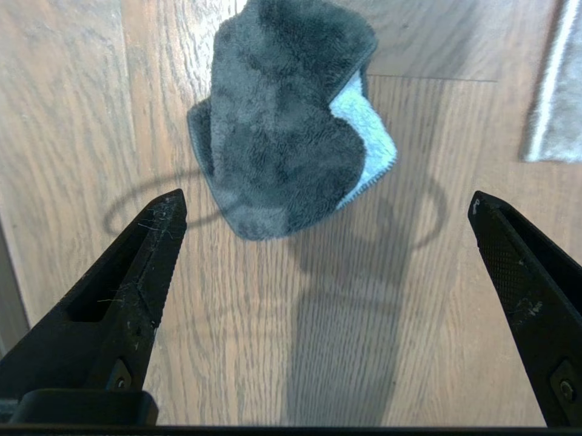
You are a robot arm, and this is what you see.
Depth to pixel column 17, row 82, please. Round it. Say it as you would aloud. Twenty-seven centimetres.
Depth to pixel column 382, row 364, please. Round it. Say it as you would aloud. Thirty-seven centimetres.
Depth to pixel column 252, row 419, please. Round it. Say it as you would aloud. Forty-one centimetres.
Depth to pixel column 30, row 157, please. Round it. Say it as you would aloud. Thirty centimetres.
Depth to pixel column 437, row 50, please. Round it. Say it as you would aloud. Twenty-six centimetres.
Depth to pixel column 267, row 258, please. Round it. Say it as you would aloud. Thirty-three centimetres.
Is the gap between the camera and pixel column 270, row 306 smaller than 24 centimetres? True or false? False.
